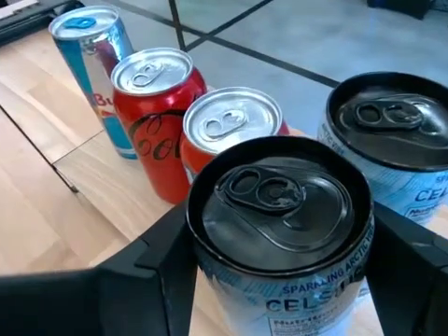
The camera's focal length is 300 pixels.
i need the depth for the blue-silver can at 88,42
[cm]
23 cm from the camera.

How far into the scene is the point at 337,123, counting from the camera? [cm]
12 cm from the camera.

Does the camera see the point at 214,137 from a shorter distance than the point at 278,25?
Yes

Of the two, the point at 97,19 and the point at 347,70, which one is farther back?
The point at 347,70, I'd say.

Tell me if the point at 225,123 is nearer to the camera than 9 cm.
No

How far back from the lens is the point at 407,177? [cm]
That's 10 cm.

